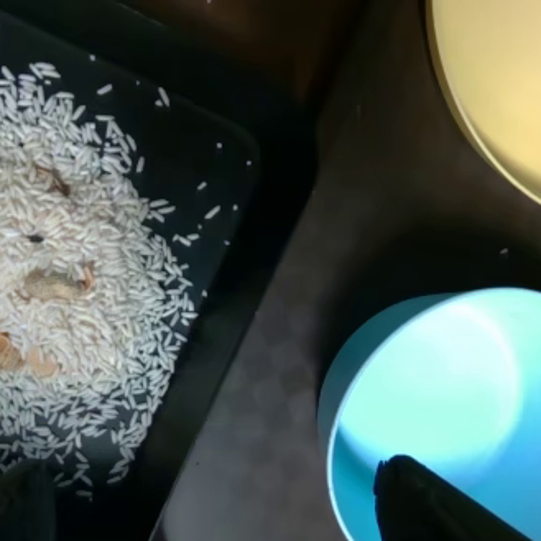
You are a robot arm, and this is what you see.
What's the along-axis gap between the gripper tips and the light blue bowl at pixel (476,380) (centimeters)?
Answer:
12.7 cm
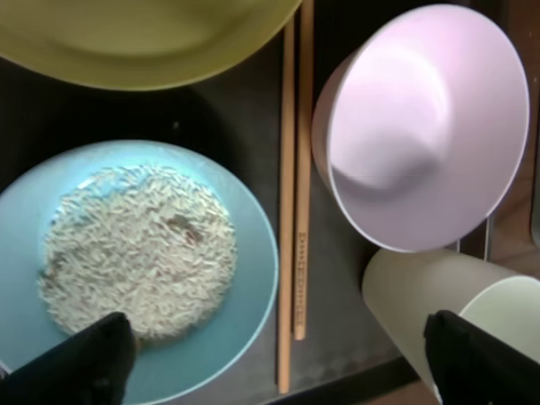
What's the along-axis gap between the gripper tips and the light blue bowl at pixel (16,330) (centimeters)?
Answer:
4.9 cm
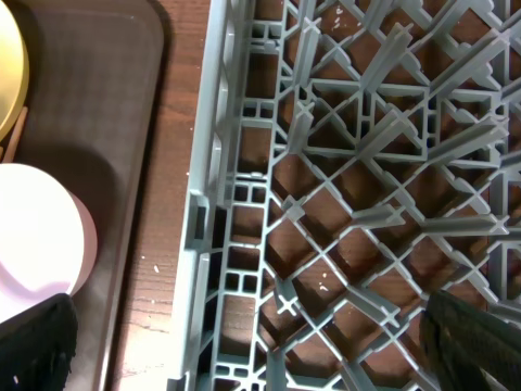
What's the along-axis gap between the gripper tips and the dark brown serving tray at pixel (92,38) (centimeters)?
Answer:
26.8 cm
